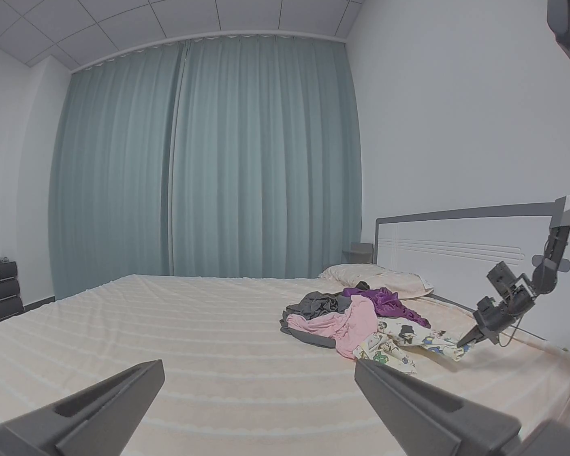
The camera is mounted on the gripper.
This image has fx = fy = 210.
Q1. Tell me the distance from the viewpoint to the surface at 334,245.
A. 4.07 metres B. 1.98 metres C. 0.97 metres D. 0.47 metres
A1. B. 1.98 metres

Q2. Tell me the distance from the viewpoint to the surface at 288,159.
A. 3.08 metres B. 1.87 metres
A2. B. 1.87 metres

Q3. Tell me the distance from the viewpoint to the surface at 353,154.
A. 7.99 metres B. 16.08 metres C. 1.97 metres D. 3.97 metres
A3. C. 1.97 metres

Q4. Tell me the distance from the viewpoint to the surface at 437,213.
A. 1.01 metres B. 0.32 metres C. 0.57 metres
A4. A. 1.01 metres

Q5. Tell me the distance from the viewpoint to the surface at 125,302.
A. 0.18 metres B. 0.77 metres C. 0.47 metres D. 0.29 metres
A5. B. 0.77 metres

Q6. Tell me the distance from the viewpoint to the surface at 182,233.
A. 0.25 metres B. 0.48 metres C. 0.91 metres D. 1.71 metres
A6. D. 1.71 metres

Q7. How far away does the surface at 333,96 sit from the point where this was shot?
A. 1.97 metres B. 0.95 metres
A7. A. 1.97 metres

